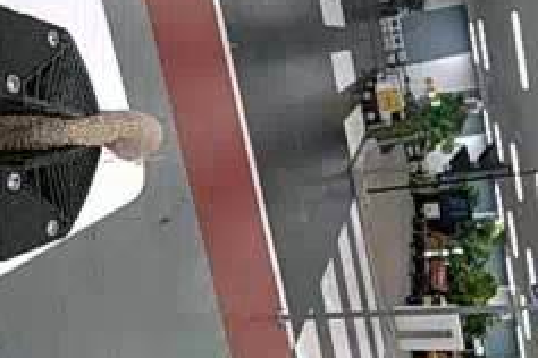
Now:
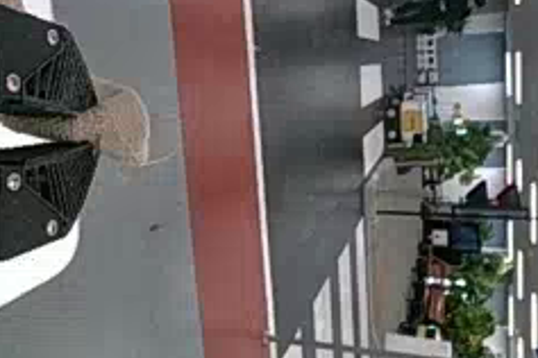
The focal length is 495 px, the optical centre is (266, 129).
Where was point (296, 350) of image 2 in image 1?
[310, 328]
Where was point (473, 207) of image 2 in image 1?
[457, 172]
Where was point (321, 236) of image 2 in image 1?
[318, 219]
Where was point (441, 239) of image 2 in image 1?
[433, 211]
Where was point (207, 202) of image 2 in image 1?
[208, 195]
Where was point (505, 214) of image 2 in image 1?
[488, 173]
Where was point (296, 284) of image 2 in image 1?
[302, 267]
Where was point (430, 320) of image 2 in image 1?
[434, 290]
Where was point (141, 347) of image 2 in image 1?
[169, 333]
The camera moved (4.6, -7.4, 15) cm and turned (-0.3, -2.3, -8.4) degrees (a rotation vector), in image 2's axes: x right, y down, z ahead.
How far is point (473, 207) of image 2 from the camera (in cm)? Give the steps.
Same point in image 1: (457, 172)
Lens distortion: small
Without the rotation = (457, 172) rotated by (0.3, 2.3, 8.4) degrees = (472, 199)
Parallax in y = 199 - 207 = -8 px, too small to triangulate
Estimated depth: about 613.7 cm
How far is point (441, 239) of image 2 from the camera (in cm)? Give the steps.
Same point in image 1: (433, 211)
Lens distortion: small
Without the rotation = (433, 211) rotated by (0.3, 2.3, 8.4) degrees = (441, 235)
Parallax in y = 235 - 239 = -4 px, too small to triangulate
Estimated depth: about 1375.6 cm
